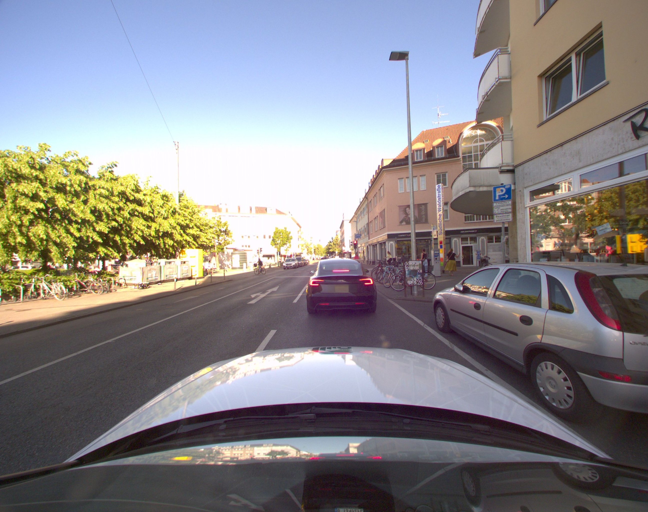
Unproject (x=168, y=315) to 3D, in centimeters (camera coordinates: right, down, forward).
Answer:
(-465, 174, 703)

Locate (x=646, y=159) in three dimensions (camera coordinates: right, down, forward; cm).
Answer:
(664, -197, 507)

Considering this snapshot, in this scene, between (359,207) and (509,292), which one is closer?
(509,292)

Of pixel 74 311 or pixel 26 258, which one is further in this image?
pixel 26 258

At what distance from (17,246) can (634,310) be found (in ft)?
60.0

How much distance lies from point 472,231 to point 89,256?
29.0m

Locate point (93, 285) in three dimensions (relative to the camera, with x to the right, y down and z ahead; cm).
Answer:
(-1113, 146, 1149)

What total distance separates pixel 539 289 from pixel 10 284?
1636 centimetres

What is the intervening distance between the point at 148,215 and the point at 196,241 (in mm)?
5674

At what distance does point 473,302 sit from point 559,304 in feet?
4.24

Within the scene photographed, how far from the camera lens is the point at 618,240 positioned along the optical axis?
5855mm

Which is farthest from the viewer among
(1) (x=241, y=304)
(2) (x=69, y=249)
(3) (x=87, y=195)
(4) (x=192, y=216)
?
(4) (x=192, y=216)

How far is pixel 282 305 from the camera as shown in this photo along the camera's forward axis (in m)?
7.61

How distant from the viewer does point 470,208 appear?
12.4m

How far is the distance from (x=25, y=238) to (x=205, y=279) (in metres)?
10.6

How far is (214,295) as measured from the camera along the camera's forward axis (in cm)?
1099

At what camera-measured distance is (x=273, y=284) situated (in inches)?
555

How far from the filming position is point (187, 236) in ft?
65.1

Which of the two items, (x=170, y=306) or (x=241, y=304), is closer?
(x=241, y=304)

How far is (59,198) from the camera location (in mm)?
10667

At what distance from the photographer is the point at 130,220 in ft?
46.9

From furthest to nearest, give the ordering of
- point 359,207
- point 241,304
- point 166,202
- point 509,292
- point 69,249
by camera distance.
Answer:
point 359,207 → point 166,202 → point 69,249 → point 241,304 → point 509,292

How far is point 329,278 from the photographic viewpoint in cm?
590
